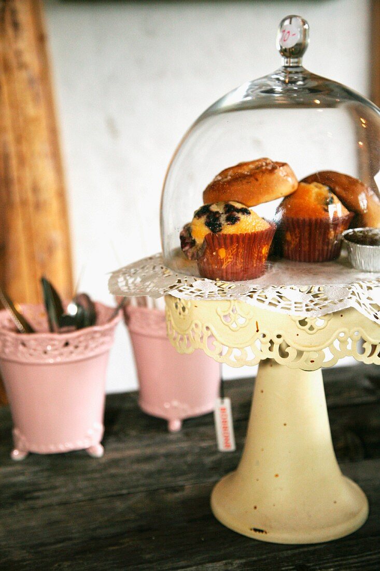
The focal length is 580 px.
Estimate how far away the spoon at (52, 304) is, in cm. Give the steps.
Edge pixels: (45, 276), (56, 332)
Real size across the view ~ 9.0 cm
Size in the image = sqrt((56 - 45)**2 + (332 - 276)**2) = 57 px
Distance = focal length * real size / size in the image = 580 * 9.0 / 57 = 91.6 cm
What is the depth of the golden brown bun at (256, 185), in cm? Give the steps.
Edge pixels: (202, 196), (294, 173)
Real size across the view ~ 10.9 cm
Size in the image = sqrt((294 - 202)**2 + (196 - 173)**2) = 95 px
Distance = focal length * real size / size in the image = 580 * 10.9 / 95 = 66.5 cm
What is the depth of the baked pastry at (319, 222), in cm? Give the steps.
Edge pixels: (315, 182), (315, 262)
Real size across the view ~ 9.1 cm
Size in the image = 262 - 182 = 80 px
Distance = focal length * real size / size in the image = 580 * 9.1 / 80 = 66.0 cm
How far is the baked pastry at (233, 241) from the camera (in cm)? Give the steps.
Edge pixels: (179, 237), (273, 237)
Real size across the view ~ 10.5 cm
Size in the image = 273 - 179 = 94 px
Distance = focal length * real size / size in the image = 580 * 10.5 / 94 = 64.8 cm
